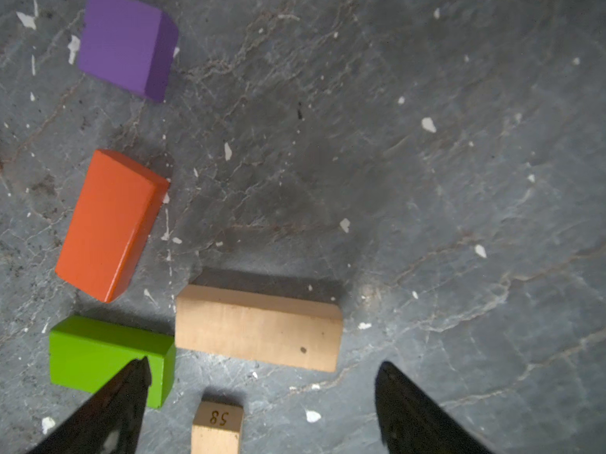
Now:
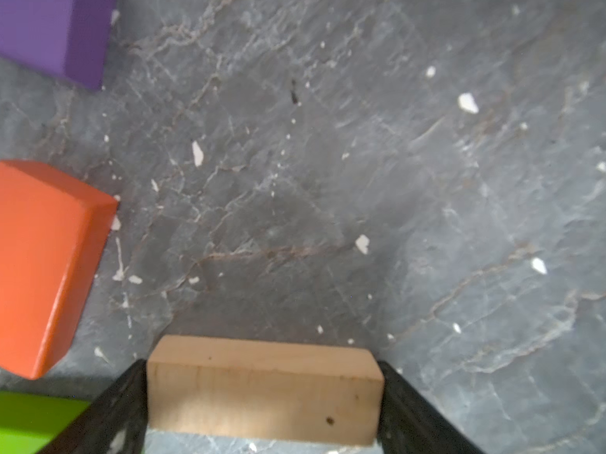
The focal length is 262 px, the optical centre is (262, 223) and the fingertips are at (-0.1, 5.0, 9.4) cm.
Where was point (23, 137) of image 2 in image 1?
[106, 133]
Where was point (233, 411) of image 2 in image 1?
[234, 337]
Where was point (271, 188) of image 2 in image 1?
[279, 179]
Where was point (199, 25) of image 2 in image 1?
[235, 60]
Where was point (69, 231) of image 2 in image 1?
[138, 201]
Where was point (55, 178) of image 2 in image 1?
[131, 164]
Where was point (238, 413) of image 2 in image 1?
[238, 339]
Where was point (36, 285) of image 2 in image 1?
[113, 236]
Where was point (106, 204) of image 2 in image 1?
[162, 184]
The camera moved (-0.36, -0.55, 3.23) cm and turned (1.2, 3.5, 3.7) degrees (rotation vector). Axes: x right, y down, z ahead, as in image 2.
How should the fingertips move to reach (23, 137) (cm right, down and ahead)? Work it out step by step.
In image 1: (106, 133)
Lens distortion: small
Corrected for the turn = (106, 133) rotated by (-1.2, -3.5, -3.7) degrees = (79, 147)
Shift in x = 79 - 23 = 56 px
Pixels from centre = 79 - 262 = -183 px
Depth = (focal length × move right - pixels from centre × move ahead) / shift = (262 × (-0.36) - (-183) × 3.23) / 56 = (-94.32 - (-591.09)) / 56 = 496.77 / 56 = 8.9 cm
Right of the camera = (x - centre x) × depth / focal length = (23 - 262) × 8.9 / 262 = -8.1 cm
Down from the camera = (y - centre y) × depth / focal length = (137 - 223) × 8.9 / 262 = -2.9 cm
From the fingertips = (right, down, depth) - fingertips = (-8.1, -2.9, 8.9) - (-0.1, 5.0, 9.4) = (-8.0, -7.9, -0.5) cm
Would the fingertips close on that exact spot? no
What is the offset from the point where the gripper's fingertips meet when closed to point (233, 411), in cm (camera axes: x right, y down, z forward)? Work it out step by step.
In image 1: (234, 337)
Lens distortion: small
Corrected for the turn = (234, 337) rotated by (-1.2, -3.5, -3.7) degrees = (225, 347)
Shift in y = 347 - 411 = -64 px
Pixels from centre = 347 - 223 = 124 px
Depth = (focal length × move down - pixels from centre × move ahead) / shift = (262 × (-0.55) - 124 × 3.23) / (-64) = (-144.1 - 400.52) / (-64) = -544.62 / (-64) = 8.5 cm
Right of the camera ≈ -0.9 cm
Down from the camera ≈ 5.7 cm
From the fingertips = (right, down, depth) - fingertips = (-0.9, 5.7, 8.5) - (-0.1, 5.0, 9.4) = (-0.8, 0.7, -0.9) cm
Would the fingertips close on that exact spot? yes
